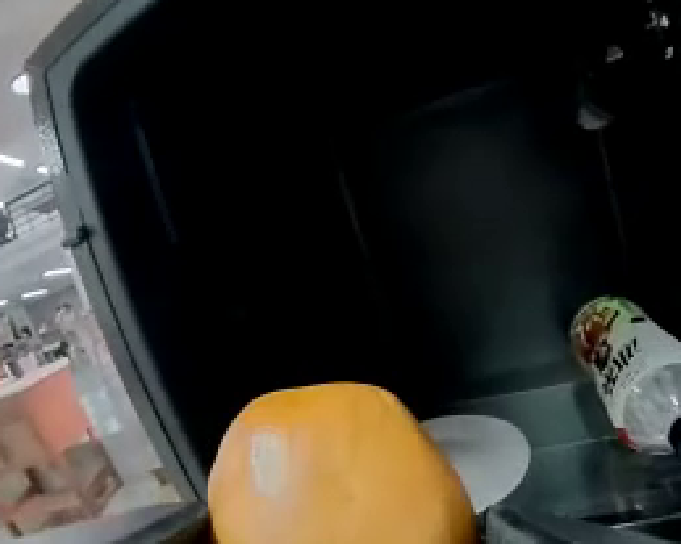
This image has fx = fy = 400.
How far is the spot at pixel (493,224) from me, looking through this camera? ~40.2 centimetres
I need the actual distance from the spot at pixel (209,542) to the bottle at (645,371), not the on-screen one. ~28.1 centimetres
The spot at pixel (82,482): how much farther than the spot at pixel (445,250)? ~130.6 centimetres
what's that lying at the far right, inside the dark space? It's a drink container with a printed, mostly white label.
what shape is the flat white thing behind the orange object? round, like a disc
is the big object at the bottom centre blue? No, it's orange.
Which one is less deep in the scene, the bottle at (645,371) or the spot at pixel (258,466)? the spot at pixel (258,466)
